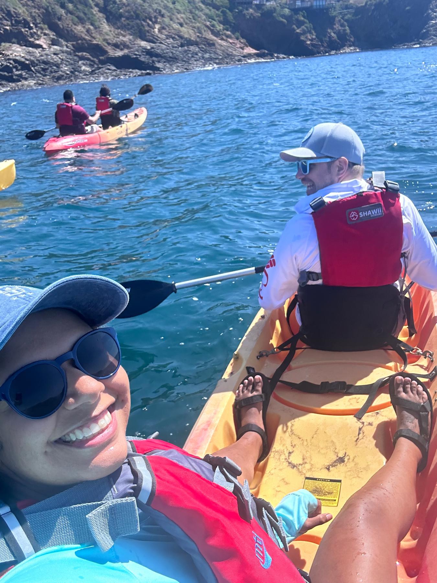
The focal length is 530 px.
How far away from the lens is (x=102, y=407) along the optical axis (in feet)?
4.13

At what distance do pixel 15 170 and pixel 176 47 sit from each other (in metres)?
43.3

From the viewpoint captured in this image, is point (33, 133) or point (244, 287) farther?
point (33, 133)

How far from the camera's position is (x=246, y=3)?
61.9m

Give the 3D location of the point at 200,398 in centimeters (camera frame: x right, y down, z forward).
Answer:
(-12, 75, 373)

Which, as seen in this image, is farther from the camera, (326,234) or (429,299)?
(429,299)

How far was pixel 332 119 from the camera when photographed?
45.5 ft

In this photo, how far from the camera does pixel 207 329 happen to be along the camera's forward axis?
4.56m

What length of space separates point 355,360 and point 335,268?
0.57 metres

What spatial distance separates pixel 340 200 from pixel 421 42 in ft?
232

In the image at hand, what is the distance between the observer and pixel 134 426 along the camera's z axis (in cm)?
351

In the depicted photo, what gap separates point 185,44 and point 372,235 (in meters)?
52.2

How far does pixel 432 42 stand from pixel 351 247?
7045 cm

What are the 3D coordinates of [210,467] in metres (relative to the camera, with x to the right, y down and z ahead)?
(-0.03, 0.56, 1.68)

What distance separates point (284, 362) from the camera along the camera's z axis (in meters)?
3.08

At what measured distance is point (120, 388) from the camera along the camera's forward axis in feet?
4.46

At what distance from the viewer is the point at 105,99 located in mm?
13750

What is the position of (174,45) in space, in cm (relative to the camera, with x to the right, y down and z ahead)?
(-401, -2232, 4844)

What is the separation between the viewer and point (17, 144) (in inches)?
531

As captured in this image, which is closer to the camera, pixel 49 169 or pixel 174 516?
pixel 174 516

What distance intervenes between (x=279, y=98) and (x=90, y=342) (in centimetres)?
1923

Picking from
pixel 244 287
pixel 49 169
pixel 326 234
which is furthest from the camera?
pixel 49 169

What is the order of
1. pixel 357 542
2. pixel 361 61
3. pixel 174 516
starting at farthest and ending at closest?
pixel 361 61 → pixel 357 542 → pixel 174 516
